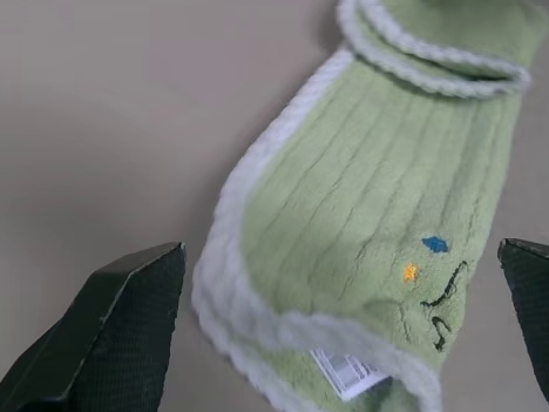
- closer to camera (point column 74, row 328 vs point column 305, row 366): point column 74, row 328
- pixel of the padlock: not in this picture
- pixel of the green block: not in the image
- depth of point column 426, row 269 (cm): 17.7
